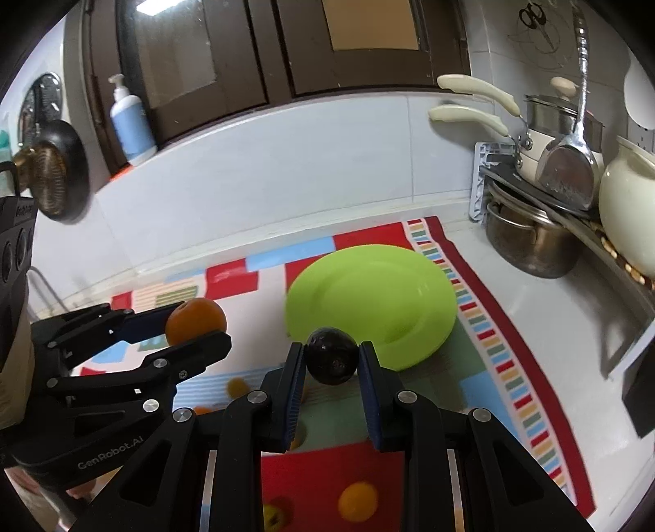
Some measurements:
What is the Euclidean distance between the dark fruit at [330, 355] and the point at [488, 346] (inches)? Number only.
9.4
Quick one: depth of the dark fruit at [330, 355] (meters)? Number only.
0.107
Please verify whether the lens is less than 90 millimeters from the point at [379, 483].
No.
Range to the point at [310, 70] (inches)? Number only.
12.2
